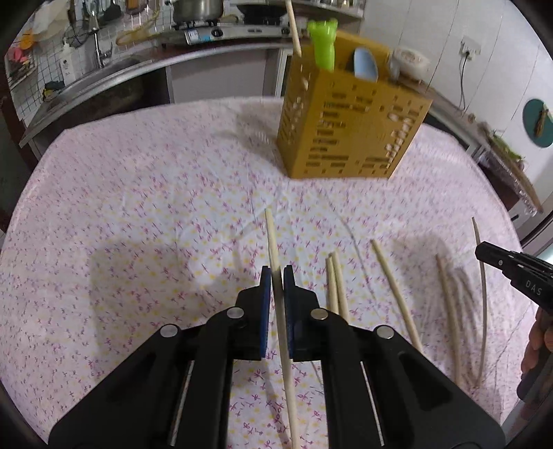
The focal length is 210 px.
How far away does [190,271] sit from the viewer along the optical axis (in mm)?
162

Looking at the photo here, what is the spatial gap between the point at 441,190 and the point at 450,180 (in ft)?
0.222

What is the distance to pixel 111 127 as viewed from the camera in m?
0.261

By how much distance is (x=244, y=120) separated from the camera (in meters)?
0.289

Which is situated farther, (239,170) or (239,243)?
(239,170)

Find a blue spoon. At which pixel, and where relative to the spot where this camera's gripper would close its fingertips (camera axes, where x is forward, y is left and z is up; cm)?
(366, 64), offset (5.6, -10.7, 22.0)

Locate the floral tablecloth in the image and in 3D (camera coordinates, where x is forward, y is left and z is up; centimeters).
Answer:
[139,194], at (19.4, 14.7, 2.8)

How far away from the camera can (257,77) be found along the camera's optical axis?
3.192 feet

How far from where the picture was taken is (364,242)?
0.204 m

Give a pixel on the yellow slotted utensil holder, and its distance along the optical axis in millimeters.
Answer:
[348,130], 194 millimeters

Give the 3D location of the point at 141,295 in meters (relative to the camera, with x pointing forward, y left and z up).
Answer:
(0.142, 0.110, -0.062)

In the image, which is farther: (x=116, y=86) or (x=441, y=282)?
(x=116, y=86)

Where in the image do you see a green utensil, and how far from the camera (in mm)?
(323, 43), 114 mm

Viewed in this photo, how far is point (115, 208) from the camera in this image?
0.590 feet

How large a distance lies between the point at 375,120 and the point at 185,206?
21.1 cm

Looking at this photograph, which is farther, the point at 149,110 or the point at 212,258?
the point at 149,110

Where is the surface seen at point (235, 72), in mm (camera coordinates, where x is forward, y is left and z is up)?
(852, 198, 728)

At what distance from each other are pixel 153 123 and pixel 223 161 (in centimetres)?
16.1

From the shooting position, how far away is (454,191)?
29.2 centimetres

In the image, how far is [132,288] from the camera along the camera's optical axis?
5.62 inches

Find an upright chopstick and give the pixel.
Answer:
[293, 29]

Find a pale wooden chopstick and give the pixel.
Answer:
(270, 238)

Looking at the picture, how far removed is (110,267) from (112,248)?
2.0 centimetres
